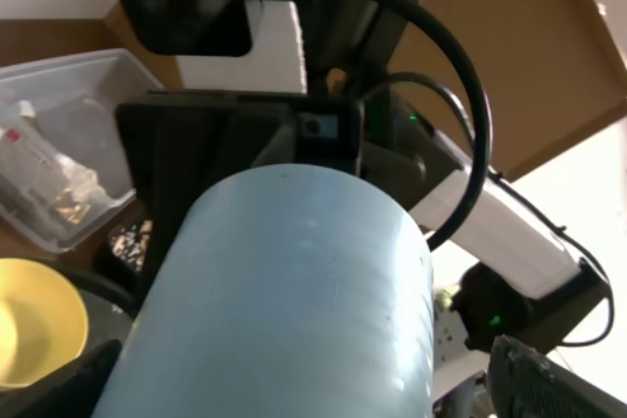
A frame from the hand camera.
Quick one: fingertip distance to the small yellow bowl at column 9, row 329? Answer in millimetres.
About 419 millimetres.
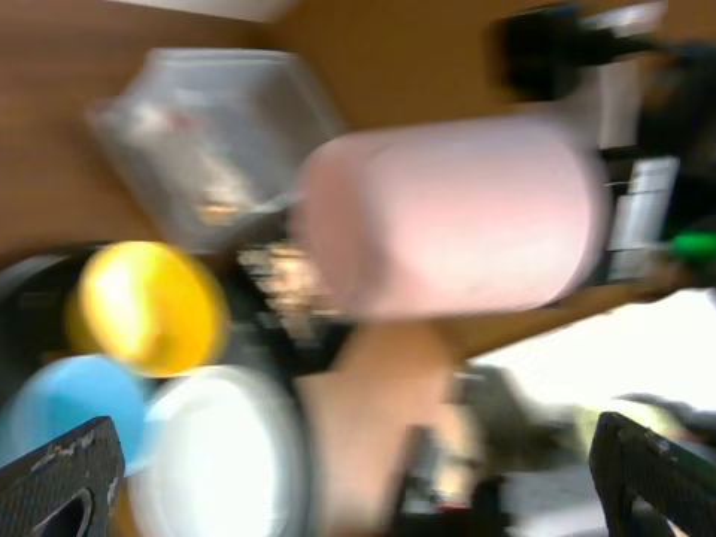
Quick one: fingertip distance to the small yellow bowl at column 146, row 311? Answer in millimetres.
About 381 millimetres.
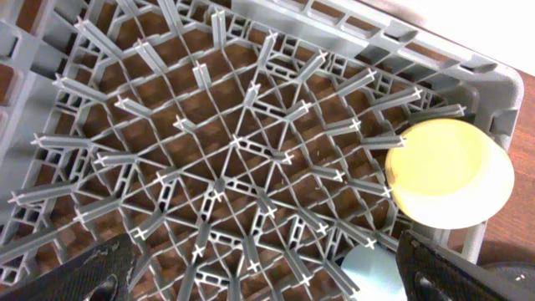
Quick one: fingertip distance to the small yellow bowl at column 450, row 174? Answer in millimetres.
About 236 millimetres.
